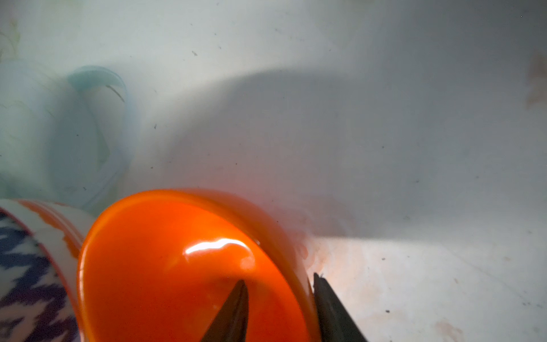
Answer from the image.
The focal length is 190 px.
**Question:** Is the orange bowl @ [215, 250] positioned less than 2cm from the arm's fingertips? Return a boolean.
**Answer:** false

